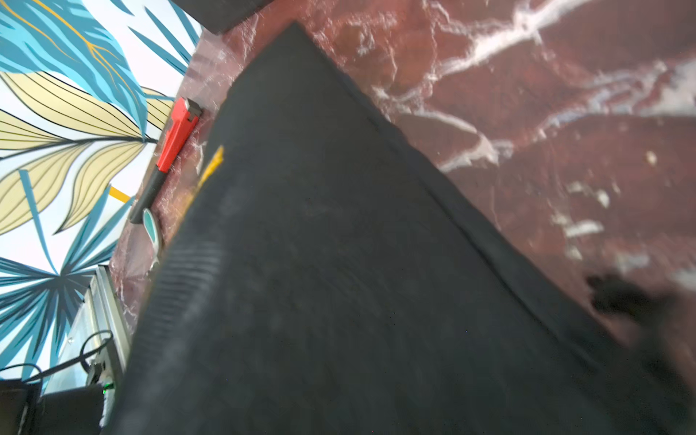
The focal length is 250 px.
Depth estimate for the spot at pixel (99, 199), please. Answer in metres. 0.478 m
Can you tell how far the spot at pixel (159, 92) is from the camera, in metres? 0.497 m
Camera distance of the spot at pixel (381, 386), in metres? 0.092 m
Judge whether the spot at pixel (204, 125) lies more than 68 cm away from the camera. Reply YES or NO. NO
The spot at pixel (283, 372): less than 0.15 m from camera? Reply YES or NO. YES
